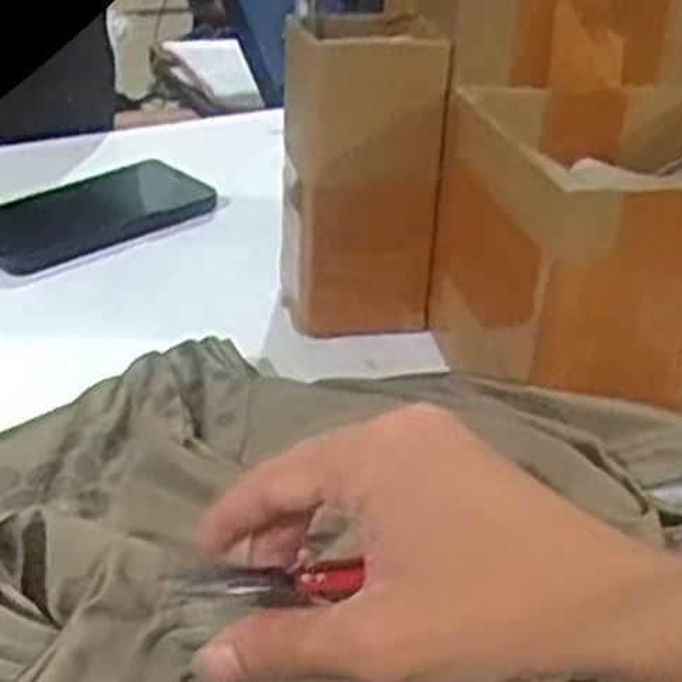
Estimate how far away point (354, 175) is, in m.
0.599
